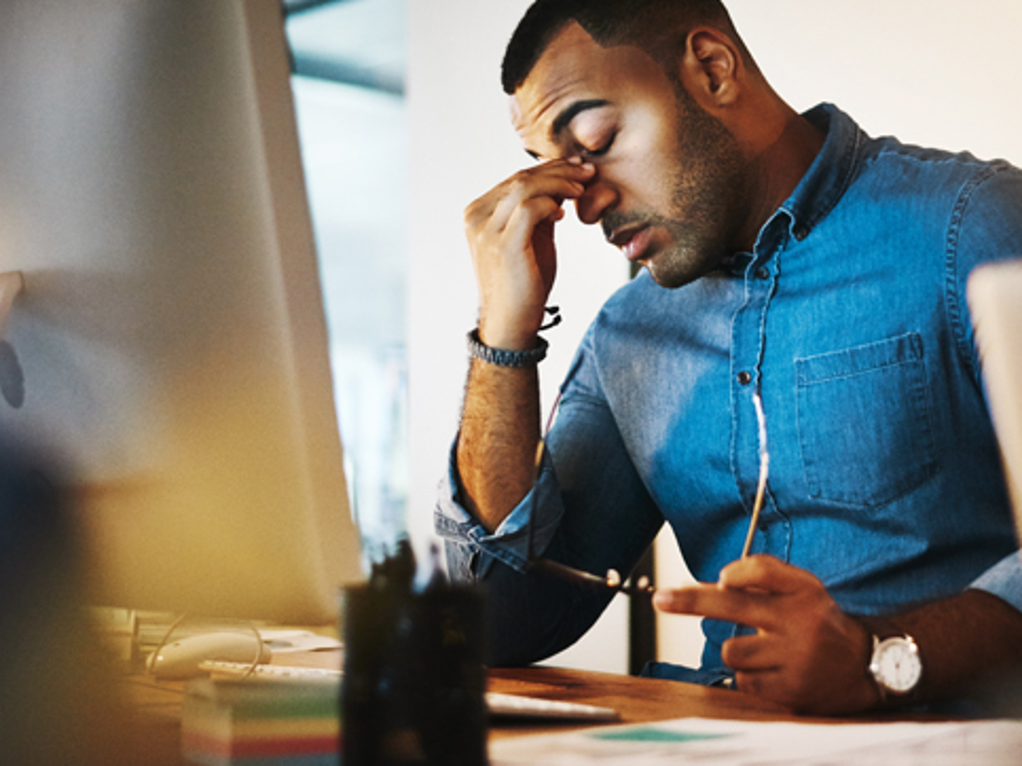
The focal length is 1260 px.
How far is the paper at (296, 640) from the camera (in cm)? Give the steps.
Endpoints: (262, 640), (339, 640)
True span ≈ 8.1 cm
Span in the image = 339 − 262 = 77 px
Distance = focal length × true span / span in the image = 1260 × 8.1 / 77 = 132.5 cm
